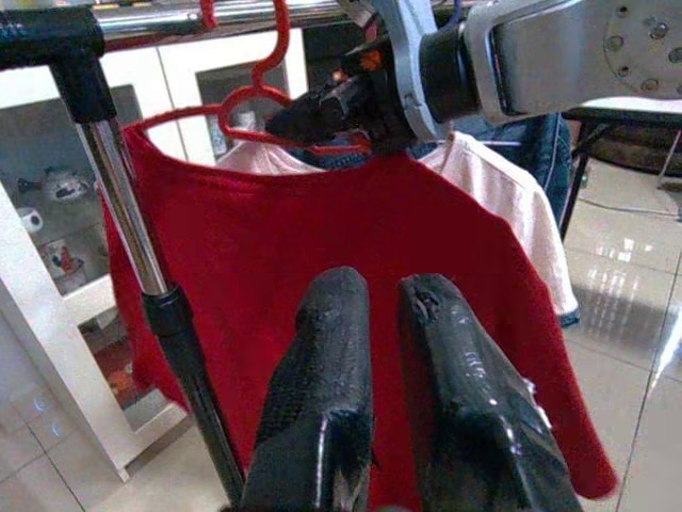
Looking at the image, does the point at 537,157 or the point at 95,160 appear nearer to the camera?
the point at 95,160

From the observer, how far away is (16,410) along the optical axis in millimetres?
931

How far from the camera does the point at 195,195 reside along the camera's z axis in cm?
34.8

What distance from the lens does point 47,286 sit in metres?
0.695

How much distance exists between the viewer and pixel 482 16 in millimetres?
204

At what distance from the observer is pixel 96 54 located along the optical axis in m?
0.215

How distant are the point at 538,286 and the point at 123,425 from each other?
0.878m

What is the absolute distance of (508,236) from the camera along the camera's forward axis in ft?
0.926

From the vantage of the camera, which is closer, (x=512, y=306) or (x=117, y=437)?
(x=512, y=306)

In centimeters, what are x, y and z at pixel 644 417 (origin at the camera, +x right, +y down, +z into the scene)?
(71.7, 38.7, 103.3)

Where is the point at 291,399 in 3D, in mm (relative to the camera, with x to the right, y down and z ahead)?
(-8, 20, 61)

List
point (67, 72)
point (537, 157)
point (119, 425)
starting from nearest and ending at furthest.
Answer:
point (67, 72), point (537, 157), point (119, 425)

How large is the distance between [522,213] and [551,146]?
0.511 feet

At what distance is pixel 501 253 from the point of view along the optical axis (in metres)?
0.290

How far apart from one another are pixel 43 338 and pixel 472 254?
2.427 ft

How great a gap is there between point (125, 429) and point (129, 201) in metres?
0.798

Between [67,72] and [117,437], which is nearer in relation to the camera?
[67,72]

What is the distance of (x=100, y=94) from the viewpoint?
21.9 centimetres

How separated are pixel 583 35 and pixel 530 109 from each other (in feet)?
0.123

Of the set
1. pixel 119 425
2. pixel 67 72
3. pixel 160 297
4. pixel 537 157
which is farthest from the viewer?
pixel 119 425

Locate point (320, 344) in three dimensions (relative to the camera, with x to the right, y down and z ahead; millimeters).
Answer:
(-4, 14, 68)

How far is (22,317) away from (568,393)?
0.777m

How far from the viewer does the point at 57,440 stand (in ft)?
3.227
